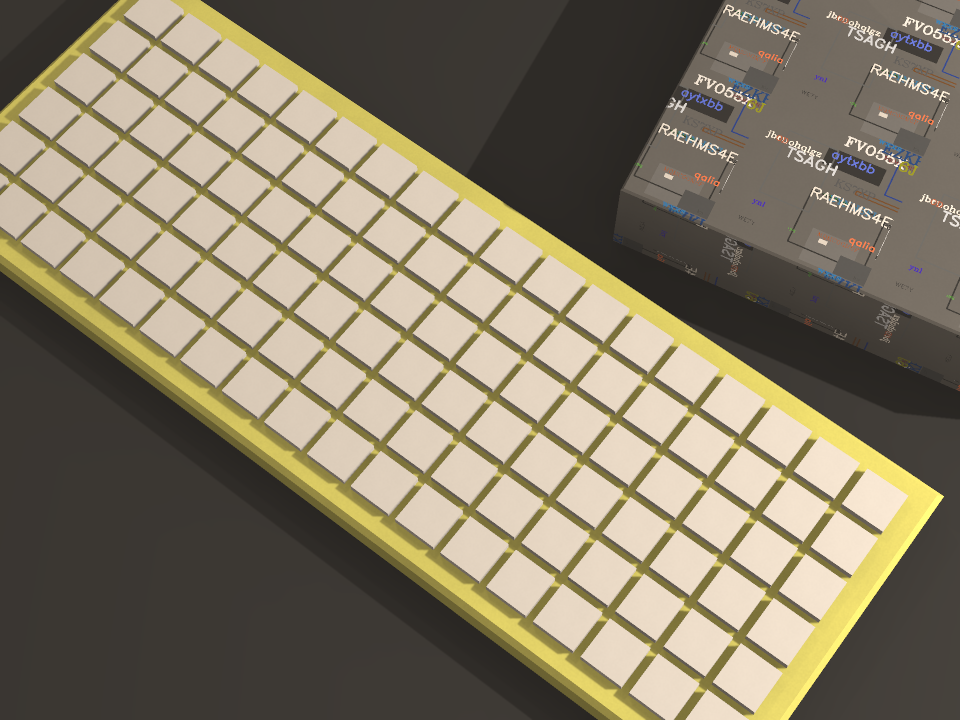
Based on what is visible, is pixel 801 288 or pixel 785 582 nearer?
pixel 785 582

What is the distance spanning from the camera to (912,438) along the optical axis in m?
0.600

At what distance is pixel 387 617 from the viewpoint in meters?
0.571

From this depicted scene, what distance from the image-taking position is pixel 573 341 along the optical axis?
596 millimetres

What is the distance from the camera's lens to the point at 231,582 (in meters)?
0.576

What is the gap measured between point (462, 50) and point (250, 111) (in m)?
0.089

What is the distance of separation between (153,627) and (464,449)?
4.67 inches

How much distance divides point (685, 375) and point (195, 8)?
23.8cm

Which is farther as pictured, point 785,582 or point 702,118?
point 702,118

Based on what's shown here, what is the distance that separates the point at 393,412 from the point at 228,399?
5.7 cm

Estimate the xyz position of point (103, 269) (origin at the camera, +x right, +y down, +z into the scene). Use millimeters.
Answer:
(-133, -32, 607)

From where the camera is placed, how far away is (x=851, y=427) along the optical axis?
0.601 metres

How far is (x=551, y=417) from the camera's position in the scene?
0.584 metres

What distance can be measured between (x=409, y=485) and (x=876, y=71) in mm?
226

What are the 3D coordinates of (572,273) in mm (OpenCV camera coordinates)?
(33, -31, 607)

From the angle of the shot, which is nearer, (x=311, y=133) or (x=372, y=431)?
(x=372, y=431)

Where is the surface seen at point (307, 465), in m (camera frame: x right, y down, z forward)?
(-0.058, 0.036, 0.579)

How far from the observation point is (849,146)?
60.6 cm

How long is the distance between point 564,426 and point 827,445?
0.292 feet

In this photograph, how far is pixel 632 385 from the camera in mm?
589

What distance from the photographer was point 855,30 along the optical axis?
628 millimetres
